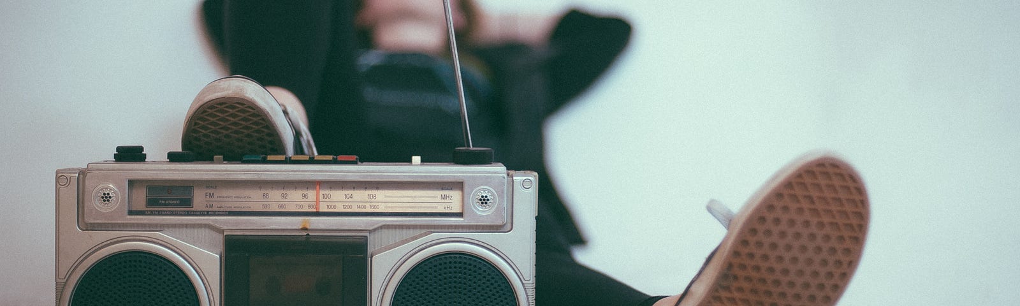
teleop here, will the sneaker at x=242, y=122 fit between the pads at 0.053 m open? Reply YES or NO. NO
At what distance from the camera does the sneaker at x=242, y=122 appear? roughly 0.669 m
